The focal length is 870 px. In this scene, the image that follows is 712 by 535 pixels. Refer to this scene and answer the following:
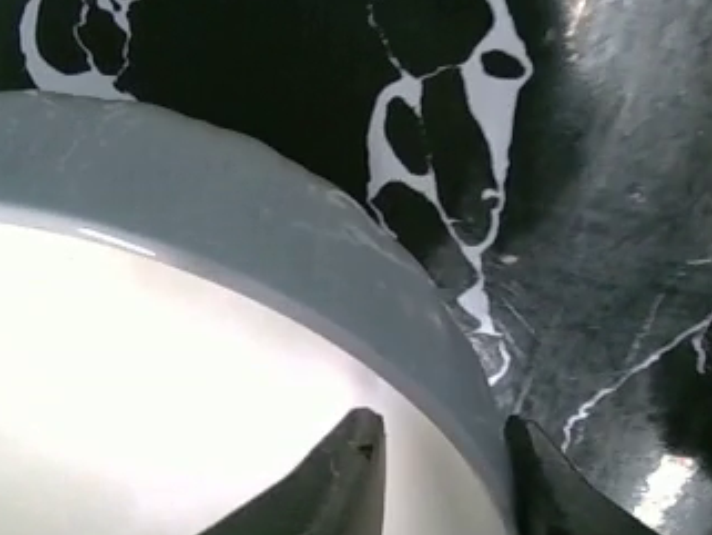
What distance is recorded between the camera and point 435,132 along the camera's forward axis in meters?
0.145

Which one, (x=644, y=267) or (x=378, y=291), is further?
(x=644, y=267)

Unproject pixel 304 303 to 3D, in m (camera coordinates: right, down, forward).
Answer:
(-0.005, 0.004, 0.091)

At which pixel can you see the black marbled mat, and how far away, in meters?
(677, 116), 0.139 meters

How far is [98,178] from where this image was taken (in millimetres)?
92

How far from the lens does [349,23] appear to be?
0.445 feet

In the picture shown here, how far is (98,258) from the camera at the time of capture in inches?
5.88

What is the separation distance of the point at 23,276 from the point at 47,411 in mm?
31

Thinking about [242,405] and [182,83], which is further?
[242,405]

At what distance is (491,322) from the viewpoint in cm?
16.7

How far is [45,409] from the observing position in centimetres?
16.7

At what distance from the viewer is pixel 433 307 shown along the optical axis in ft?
0.379

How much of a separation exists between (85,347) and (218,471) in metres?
0.036

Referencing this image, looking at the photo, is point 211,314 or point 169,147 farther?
point 211,314

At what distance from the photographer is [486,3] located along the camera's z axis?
5.19 inches

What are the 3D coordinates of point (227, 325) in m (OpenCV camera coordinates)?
(-0.023, 0.011, 0.159)

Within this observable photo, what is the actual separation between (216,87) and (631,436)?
11.2 cm

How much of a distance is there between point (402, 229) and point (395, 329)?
0.187 ft

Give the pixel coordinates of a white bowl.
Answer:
(34, 360)
